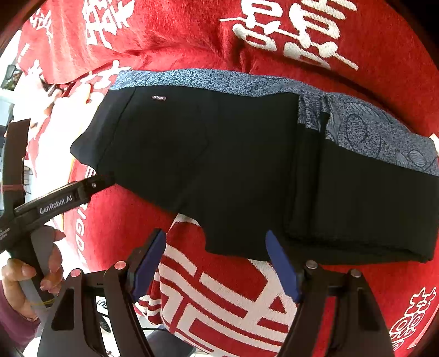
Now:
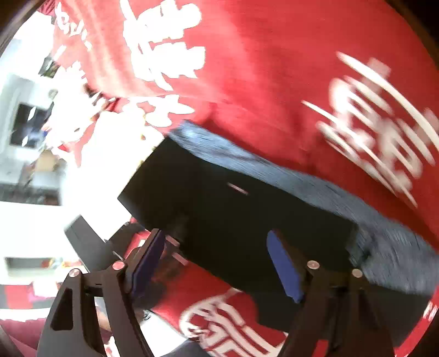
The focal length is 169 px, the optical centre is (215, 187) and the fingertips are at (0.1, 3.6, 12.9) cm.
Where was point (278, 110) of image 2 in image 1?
[197, 31]
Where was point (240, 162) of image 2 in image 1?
[162, 74]
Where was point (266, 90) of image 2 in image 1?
[181, 12]
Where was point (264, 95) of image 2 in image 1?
[181, 17]
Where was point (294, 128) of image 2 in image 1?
[216, 44]
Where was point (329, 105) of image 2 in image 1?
[238, 13]
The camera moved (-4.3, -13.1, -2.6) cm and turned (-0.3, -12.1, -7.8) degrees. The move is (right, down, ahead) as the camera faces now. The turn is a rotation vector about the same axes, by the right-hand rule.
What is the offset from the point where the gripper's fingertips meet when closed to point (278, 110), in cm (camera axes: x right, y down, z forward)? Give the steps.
Same point in image 1: (197, 31)
Lens distortion: too large to triangulate
Estimated depth ≈ 17.4 cm
Right of the camera ≈ 7.3 cm
Down from the camera ≈ -9.0 cm
From the fingertips = (right, down, depth) − fingertips = (7.3, -9.0, 17.4) − (0.1, 3.6, 12.9) = (7.2, -12.6, 4.5) cm
If I closed now, would that point be between the fingertips? no
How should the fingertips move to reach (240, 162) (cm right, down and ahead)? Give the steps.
Same point in image 1: (162, 74)
Lens distortion: too large to triangulate
Estimated depth ≈ 22.6 cm
Right of the camera = (x − centre x) × depth / focal length = (240 − 215) × 22.6 / 169 = 3.3 cm
Down from the camera = (y − centre y) × depth / focal length = (162 − 187) × 22.6 / 169 = -3.3 cm
From the fingertips = (right, down, depth) − fingertips = (3.3, -3.3, 22.6) − (0.1, 3.6, 12.9) = (3.2, -6.9, 9.7) cm
If I closed now, would that point be between the fingertips? no
